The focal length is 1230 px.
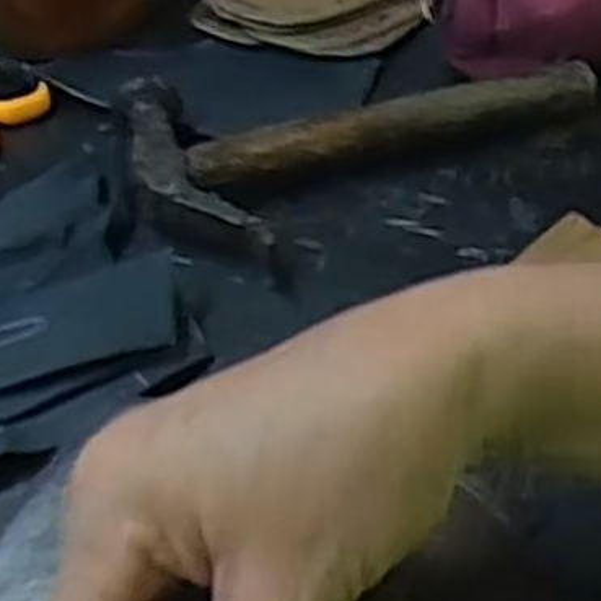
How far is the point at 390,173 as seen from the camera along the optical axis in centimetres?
48.1

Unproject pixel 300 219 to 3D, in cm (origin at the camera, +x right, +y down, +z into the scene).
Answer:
(0.0, -3.1, 47.3)

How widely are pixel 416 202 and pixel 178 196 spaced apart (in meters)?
0.09

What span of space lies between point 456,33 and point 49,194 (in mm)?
175

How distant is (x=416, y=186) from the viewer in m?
0.48

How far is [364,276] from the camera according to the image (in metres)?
0.45

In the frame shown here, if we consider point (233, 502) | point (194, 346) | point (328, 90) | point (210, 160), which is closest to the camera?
point (233, 502)

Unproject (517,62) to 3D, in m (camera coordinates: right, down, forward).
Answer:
(0.091, -0.100, 0.507)

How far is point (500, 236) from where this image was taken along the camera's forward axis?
17.99 inches

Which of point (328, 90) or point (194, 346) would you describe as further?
point (328, 90)

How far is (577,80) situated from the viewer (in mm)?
487

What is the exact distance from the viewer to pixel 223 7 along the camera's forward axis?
0.57 m

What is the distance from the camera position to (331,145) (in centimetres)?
47.8

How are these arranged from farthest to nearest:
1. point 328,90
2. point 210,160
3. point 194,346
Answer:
point 328,90 → point 210,160 → point 194,346

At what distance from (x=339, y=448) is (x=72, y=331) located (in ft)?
0.61

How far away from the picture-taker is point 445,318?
0.872 ft

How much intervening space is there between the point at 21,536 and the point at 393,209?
0.620 ft

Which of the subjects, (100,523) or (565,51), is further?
(565,51)

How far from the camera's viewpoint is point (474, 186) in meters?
0.47

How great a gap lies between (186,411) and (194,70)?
0.31 meters

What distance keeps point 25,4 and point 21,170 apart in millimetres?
84

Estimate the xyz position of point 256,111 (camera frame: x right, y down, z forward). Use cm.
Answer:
(-1.9, -8.3, 54.2)
